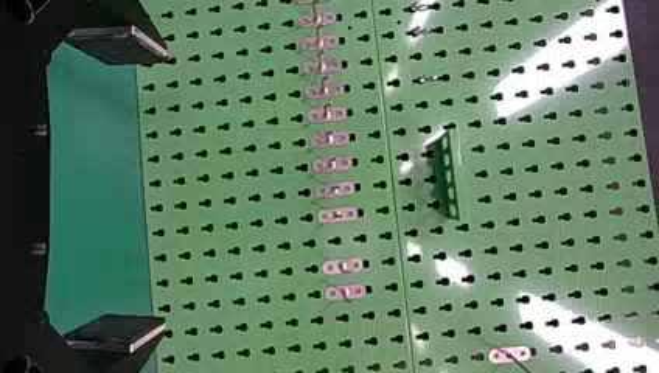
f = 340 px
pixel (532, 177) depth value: 65.3 cm
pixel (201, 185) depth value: 67.4 cm
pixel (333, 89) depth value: 67.5 cm
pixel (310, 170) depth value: 66.8 cm
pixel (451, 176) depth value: 61.9 cm
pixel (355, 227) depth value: 66.0 cm
